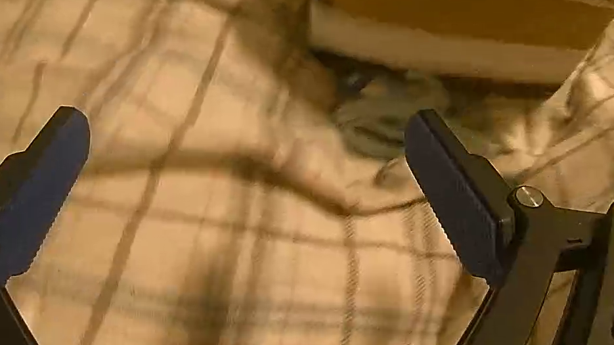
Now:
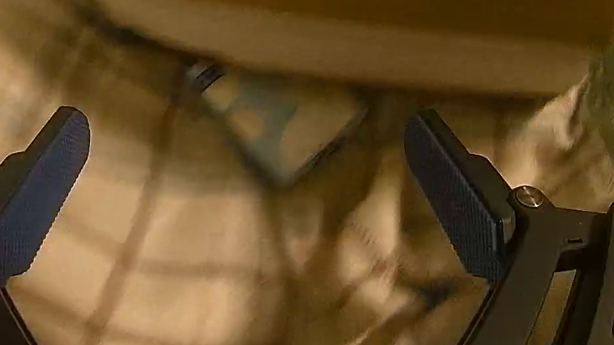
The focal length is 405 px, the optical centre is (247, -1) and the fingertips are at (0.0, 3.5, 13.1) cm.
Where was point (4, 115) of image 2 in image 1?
[258, 100]
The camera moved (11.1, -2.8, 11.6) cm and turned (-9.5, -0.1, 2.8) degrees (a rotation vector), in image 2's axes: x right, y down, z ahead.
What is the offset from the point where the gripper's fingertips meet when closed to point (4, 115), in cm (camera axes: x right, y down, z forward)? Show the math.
Same point in image 1: (258, 100)
Lens distortion: too large to triangulate
Depth ≈ 14.3 cm
Right of the camera ≈ -10.2 cm
Down from the camera ≈ 4.9 cm
Offset = (right, down, depth) - fingertips = (-10.2, 4.9, 14.3) - (0.0, 3.5, 13.1) = (-10.2, 1.4, 1.2) cm
Would closing now pinch that exact spot? no
